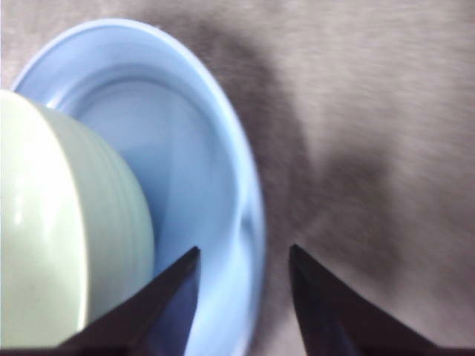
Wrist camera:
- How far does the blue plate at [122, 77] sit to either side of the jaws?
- Left by 66 mm.
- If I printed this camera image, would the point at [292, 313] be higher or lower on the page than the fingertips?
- Lower.
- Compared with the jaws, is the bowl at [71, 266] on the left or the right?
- Left.
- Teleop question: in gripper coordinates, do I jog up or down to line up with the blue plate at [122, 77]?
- Up.
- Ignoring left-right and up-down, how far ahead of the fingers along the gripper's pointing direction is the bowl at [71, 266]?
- Approx. 42 mm.
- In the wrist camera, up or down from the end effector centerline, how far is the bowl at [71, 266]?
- Down by 35 mm.
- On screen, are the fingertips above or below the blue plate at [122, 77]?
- Below.
